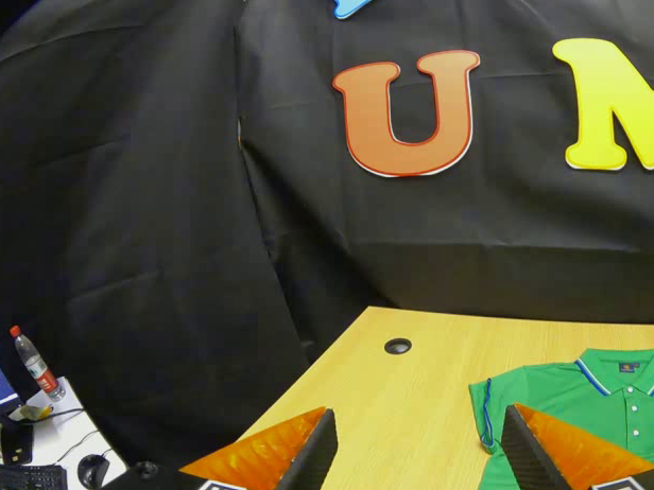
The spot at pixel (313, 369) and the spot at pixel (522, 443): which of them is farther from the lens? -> Of the spot at pixel (313, 369) and the spot at pixel (522, 443), the camera is farther from the spot at pixel (313, 369).
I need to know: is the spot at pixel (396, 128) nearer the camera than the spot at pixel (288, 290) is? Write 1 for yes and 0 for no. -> 1
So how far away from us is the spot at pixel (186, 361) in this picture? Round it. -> In this image, the depth of the spot at pixel (186, 361) is roughly 72cm.
